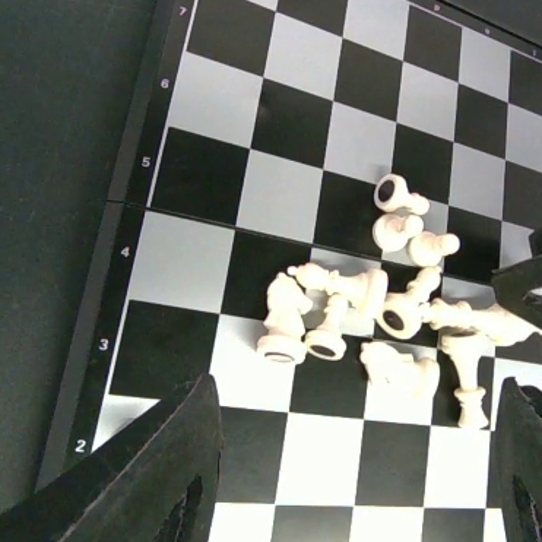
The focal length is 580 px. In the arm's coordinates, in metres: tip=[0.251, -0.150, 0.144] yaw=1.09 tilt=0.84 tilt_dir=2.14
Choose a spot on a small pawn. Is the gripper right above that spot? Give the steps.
Small pawn: at (392, 231)
Where the gripper would land: (196, 387)
Error right in the picture ~ 0.072 m
Error up in the picture ~ 0.061 m
Picture right, in the arm's axes = (cos(yaw), sin(yaw)) = (cos(1.09), sin(1.09)) = (0.462, 0.887)
Picture up, in the arm's axes = (-sin(yaw), cos(yaw)) = (-0.887, 0.462)
Move = error right * picture right + error up * picture up = 0.072 * (0.462, 0.887) + 0.061 * (-0.887, 0.462) = (-0.021, 0.092) m
New position = tip + move = (0.251, -0.150) + (-0.021, 0.092) = (0.230, -0.058) m
Length of the move = sqrt((-0.021)**2 + 0.092**2) = 0.094 m
Lined up (within 0.02 m)? 0.094 >= 0.02, so no
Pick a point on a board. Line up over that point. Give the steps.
Board: at (304, 75)
Where the gripper would land: (196, 387)
Error right in the picture ~ 0.035 m
Error up in the picture ~ 0.126 m
Picture right, in the arm's axes = (cos(yaw), sin(yaw)) = (cos(1.09), sin(1.09)) = (0.462, 0.887)
Picture up, in the arm's axes = (-sin(yaw), cos(yaw)) = (-0.887, 0.462)
Move = error right * picture right + error up * picture up = 0.035 * (0.462, 0.887) + 0.126 * (-0.887, 0.462) = (-0.096, 0.089) m
New position = tip + move = (0.251, -0.150) + (-0.096, 0.089) = (0.155, -0.061) m
Length of the move = sqrt((-0.096)**2 + 0.089**2) = 0.131 m
Lined up before moving (within 0.02 m)? 0.131 >= 0.02, so no
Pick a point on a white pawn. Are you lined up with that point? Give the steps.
White pawn: at (428, 249)
Where the gripper would land: (196, 387)
Error right in the picture ~ 0.090 m
Error up in the picture ~ 0.056 m
Picture right, in the arm's axes = (cos(yaw), sin(yaw)) = (cos(1.09), sin(1.09)) = (0.462, 0.887)
Picture up, in the arm's axes = (-sin(yaw), cos(yaw)) = (-0.887, 0.462)
Move = error right * picture right + error up * picture up = 0.090 * (0.462, 0.887) + 0.056 * (-0.887, 0.462) = (-0.008, 0.106) m
New position = tip + move = (0.251, -0.150) + (-0.008, 0.106) = (0.243, -0.044) m
Length of the move = sqrt((-0.008)**2 + 0.106**2) = 0.106 m
Lined up (within 0.02 m)? 0.106 >= 0.02, so no
